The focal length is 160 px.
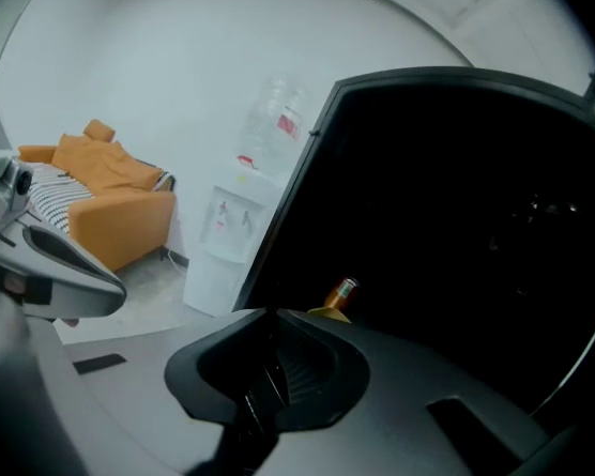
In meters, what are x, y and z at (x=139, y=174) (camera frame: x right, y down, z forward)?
(-0.885, -0.353, 0.623)

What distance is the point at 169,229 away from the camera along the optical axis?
3.049ft

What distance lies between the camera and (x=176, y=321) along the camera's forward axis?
660 millimetres

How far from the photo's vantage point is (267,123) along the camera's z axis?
56.9 cm

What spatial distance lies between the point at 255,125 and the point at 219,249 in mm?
576

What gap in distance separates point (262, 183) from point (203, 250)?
1.366 ft

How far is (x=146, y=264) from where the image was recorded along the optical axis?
829 mm

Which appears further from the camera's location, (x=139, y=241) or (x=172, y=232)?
(x=172, y=232)

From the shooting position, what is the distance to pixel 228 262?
2.319 ft

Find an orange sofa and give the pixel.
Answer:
[109, 205]

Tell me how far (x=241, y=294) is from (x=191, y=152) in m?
0.96

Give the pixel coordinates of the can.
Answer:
[340, 295]

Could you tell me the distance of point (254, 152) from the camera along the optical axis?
0.62 meters

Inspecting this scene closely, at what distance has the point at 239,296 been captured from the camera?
0.32 m

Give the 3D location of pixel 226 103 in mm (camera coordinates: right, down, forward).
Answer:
(-400, -797, 714)

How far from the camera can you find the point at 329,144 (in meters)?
0.22

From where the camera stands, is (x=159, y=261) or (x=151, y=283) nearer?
(x=151, y=283)

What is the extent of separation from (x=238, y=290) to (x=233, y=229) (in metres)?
0.32

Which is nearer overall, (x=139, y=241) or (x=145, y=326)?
(x=145, y=326)
